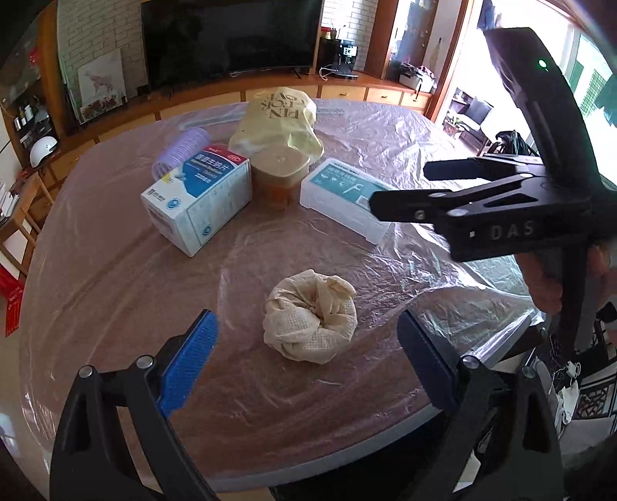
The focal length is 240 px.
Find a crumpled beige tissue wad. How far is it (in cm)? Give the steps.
Location: (310, 317)
Opposite edges: (264, 306), (356, 328)
Size in pixels = sqrt((356 - 264)^2 + (328 - 306)^2) = 95 px
Real size ≈ 5.1 cm
Distance = focal length * real size / size in pixels = 240 * 5.1 / 95 = 12.9 cm
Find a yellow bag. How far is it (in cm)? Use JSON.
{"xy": [278, 119], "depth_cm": 20.7}
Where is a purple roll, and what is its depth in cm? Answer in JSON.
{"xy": [181, 150], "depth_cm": 18.8}
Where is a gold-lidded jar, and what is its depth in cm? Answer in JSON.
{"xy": [279, 169], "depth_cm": 17.3}
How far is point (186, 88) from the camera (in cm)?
119.5
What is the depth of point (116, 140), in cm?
26.0
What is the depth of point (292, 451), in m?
0.096
